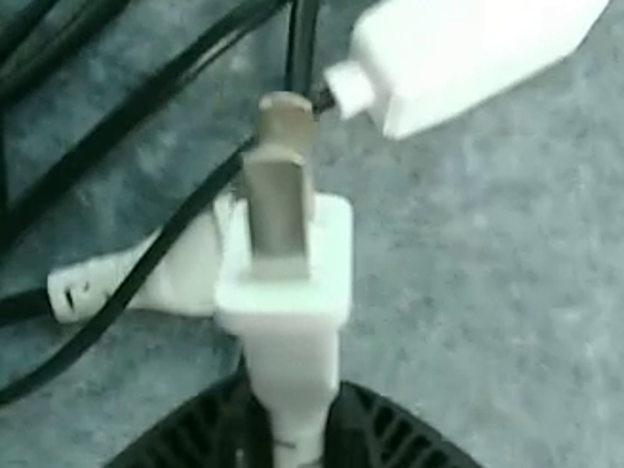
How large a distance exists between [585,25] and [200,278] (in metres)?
0.09

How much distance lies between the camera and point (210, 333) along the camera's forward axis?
172mm

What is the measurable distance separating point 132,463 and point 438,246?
0.09m

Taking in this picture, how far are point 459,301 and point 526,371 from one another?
2.0 centimetres

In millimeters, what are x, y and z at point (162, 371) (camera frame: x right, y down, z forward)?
(-29, 27, 171)

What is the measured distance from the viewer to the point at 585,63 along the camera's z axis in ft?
0.60

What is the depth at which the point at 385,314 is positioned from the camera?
174mm

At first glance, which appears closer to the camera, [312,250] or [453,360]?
[312,250]

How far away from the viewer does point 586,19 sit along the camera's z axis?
16.0 cm

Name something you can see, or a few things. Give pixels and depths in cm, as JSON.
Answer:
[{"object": "two-prong plug", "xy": [284, 273], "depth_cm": 8.9}]

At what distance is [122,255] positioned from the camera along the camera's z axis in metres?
0.17

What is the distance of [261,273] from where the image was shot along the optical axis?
0.09 m

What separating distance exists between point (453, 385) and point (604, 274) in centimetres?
4.0

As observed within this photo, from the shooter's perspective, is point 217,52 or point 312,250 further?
point 217,52

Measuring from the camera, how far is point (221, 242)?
163mm

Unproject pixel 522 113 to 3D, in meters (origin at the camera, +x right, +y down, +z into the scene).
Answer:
(0.045, -0.026, 0.181)

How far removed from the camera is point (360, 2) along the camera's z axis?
0.18 m
